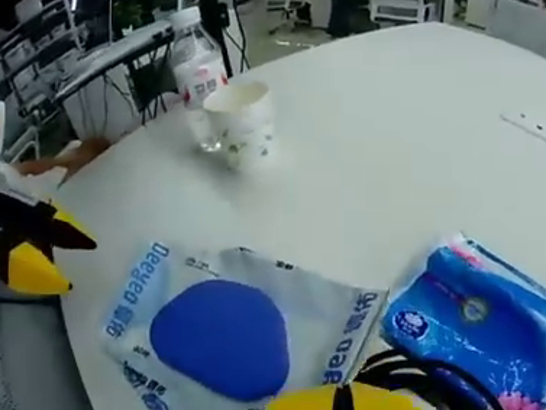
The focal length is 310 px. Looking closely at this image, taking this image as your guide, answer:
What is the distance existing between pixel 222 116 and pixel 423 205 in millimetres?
198

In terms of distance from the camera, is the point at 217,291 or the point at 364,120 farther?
the point at 364,120

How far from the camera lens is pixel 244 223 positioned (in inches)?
10.87

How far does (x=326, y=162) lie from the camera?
31.6 cm

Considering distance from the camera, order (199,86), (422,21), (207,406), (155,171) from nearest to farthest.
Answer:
(207,406) → (199,86) → (155,171) → (422,21)

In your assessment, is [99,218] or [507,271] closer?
[507,271]

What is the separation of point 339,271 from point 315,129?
0.207m

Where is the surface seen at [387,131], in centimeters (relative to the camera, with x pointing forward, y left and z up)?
(34.1, -13.2, 9.1)

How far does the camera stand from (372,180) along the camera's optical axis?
28.3 centimetres

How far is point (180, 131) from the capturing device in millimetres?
450

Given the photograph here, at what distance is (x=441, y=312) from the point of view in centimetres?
16.6

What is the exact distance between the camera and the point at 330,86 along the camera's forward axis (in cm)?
46.4

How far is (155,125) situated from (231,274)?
372 mm

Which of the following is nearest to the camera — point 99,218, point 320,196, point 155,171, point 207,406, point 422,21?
point 207,406

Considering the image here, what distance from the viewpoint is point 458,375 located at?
130mm

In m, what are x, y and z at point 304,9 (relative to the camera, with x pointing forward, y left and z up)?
(3.780, -0.301, 2.842)

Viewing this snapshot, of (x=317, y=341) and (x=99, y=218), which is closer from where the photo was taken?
(x=317, y=341)

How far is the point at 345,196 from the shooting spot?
0.275 metres

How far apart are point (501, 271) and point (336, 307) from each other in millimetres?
134

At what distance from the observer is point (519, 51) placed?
598mm

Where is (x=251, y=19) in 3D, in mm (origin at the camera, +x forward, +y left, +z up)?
(4479, 508, 3107)

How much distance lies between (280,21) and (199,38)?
4.711m

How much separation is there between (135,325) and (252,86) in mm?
251
